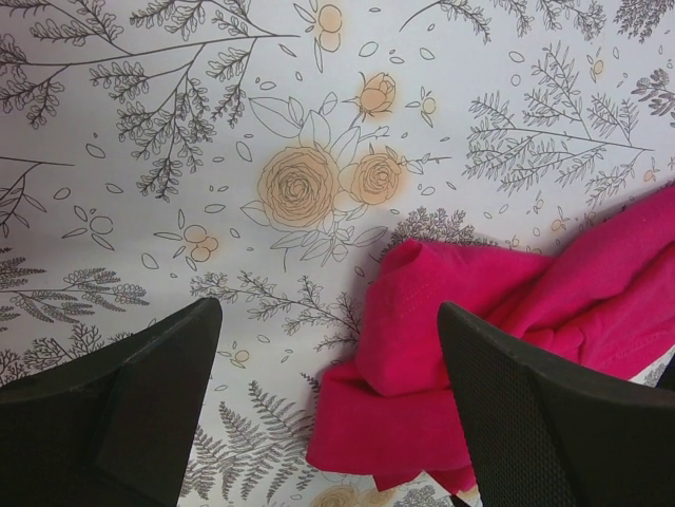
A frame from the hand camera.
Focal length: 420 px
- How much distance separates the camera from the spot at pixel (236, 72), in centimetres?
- approx. 16.4 centimetres
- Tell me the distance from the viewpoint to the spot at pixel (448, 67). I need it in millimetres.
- approx. 200 millimetres
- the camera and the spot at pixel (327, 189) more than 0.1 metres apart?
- yes
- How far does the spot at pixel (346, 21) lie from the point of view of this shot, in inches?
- approx. 6.8 inches
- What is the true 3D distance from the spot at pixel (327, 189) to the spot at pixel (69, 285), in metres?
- approx. 0.119 metres
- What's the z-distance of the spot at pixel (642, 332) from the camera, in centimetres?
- approx. 32.5 centimetres
